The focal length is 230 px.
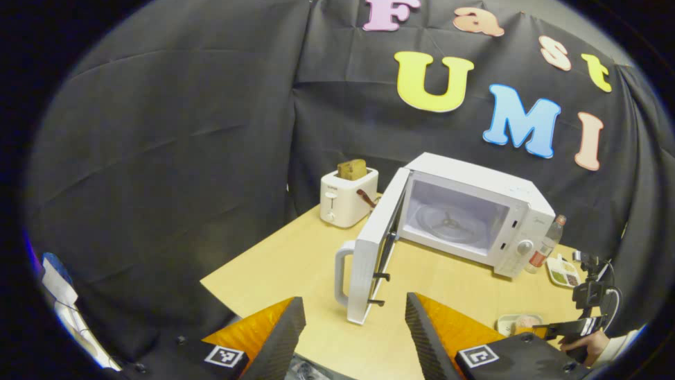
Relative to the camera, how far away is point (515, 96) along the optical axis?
648 millimetres

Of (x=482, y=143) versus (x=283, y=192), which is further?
(x=283, y=192)

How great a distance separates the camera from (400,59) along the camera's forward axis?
0.815m

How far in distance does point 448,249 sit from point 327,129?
2.749 feet

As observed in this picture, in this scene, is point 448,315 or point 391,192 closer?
point 448,315

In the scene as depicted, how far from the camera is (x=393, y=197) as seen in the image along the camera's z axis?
40.9 centimetres

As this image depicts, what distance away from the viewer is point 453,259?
0.588 m

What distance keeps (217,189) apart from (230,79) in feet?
1.687

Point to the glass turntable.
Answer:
(449, 220)

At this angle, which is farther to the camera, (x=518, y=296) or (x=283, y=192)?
(x=283, y=192)

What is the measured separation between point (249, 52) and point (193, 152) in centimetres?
52.7

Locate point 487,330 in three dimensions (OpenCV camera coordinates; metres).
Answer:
(0.075, 0.080, 0.070)

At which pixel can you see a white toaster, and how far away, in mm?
(346,195), 705 mm

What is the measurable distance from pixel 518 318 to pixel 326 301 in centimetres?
49.7

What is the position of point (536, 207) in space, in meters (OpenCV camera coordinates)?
(0.494, 0.039, 0.384)

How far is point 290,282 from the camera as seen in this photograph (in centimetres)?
50.4

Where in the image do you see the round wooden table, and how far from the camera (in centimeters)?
[300,264], 57.4 centimeters

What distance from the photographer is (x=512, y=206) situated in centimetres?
43.7

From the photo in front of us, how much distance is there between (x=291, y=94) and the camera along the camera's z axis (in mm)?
1008

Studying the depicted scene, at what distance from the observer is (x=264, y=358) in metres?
0.064
